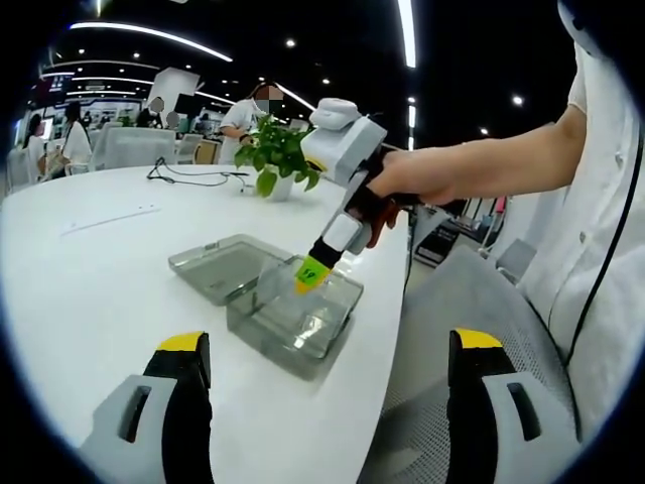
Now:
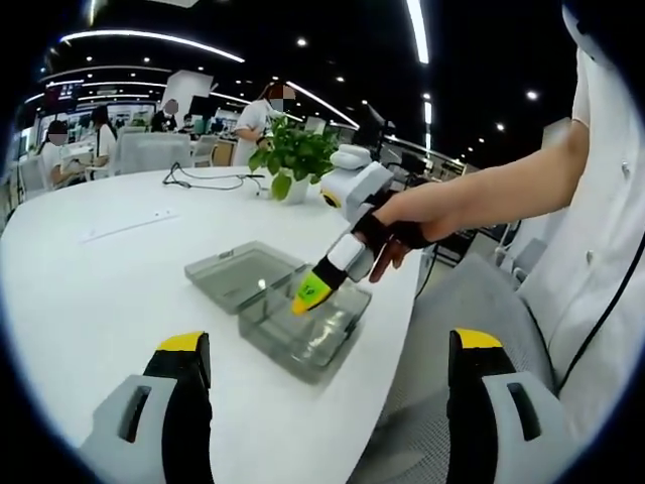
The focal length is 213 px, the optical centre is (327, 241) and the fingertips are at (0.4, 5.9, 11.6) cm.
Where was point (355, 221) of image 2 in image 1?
[347, 197]
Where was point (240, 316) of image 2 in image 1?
[228, 307]
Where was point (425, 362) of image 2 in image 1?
[420, 355]
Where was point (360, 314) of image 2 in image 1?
[352, 306]
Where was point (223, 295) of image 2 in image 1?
[210, 287]
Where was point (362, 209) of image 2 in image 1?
[354, 181]
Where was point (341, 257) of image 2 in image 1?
[337, 238]
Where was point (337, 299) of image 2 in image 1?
[327, 292]
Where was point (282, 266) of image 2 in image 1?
[270, 258]
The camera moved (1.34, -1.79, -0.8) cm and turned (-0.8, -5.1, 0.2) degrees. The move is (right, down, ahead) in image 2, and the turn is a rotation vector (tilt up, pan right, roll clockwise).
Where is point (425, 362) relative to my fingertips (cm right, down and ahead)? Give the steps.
In image 1: (420, 355)
Lens distortion: too large to triangulate
Estimated depth: about 24.0 cm
Right of the camera: about 13.8 cm
Down from the camera: about 17.0 cm
From the fingertips = (right, down, depth) - fingertips = (13.8, 17.0, 24.0) - (0.4, 5.9, 11.6) = (13.4, 11.1, 12.4) cm
If I closed now, would that point be between the fingertips? no
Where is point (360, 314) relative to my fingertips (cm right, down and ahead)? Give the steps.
In image 1: (352, 306)
Lens distortion: small
Without the rotation = (352, 306) rotated by (0.8, 5.1, -0.2) degrees = (372, 304)
Parallax in x = 372 - 360 = 12 px
Pixels from centre = 372 - 327 = 45 px
Depth = (focal length * move right - pixels from centre * move ahead) / parallax = (213 * 1.34 - 45 * (-0.8)) / 12 = (285.42 - (-36)) / 12 = 321.42 / 12 = 26.8 cm
Right of the camera: about 4.3 cm
Down from the camera: about 9.6 cm
From the fingertips = (right, down, depth) - fingertips = (4.3, 9.6, 26.8) - (0.4, 5.9, 11.6) = (3.9, 3.7, 15.2) cm
If I closed now, would that point be between the fingertips? no
